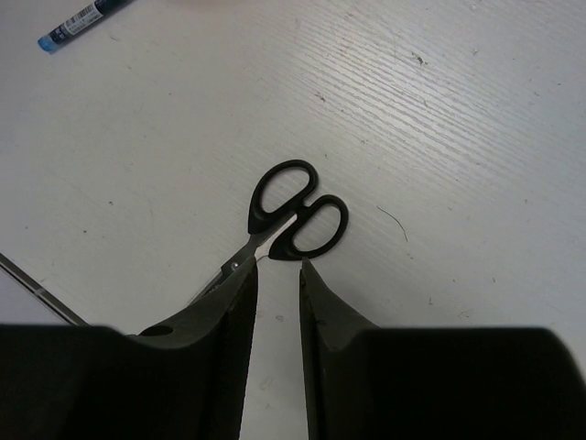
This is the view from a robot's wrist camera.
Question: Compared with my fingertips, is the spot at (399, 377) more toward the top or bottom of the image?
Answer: bottom

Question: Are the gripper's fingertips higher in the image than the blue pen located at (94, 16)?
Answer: no

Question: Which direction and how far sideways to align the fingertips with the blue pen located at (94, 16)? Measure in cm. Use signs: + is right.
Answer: -13.7

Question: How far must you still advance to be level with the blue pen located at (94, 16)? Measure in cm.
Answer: 19.3

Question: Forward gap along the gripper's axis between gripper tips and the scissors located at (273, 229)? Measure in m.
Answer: 0.069

